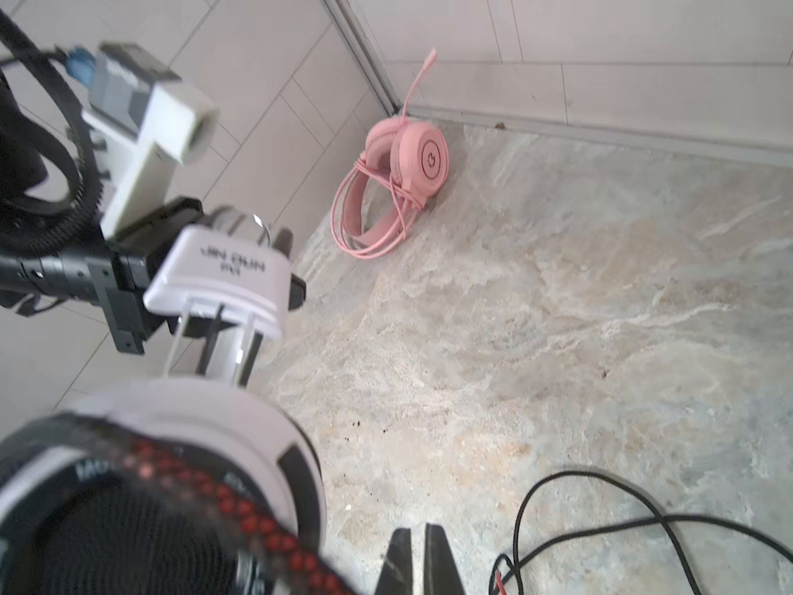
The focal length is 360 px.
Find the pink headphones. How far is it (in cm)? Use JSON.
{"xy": [406, 160], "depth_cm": 52.9}
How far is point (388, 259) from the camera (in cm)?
60.2
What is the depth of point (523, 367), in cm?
43.0
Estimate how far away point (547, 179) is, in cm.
51.1
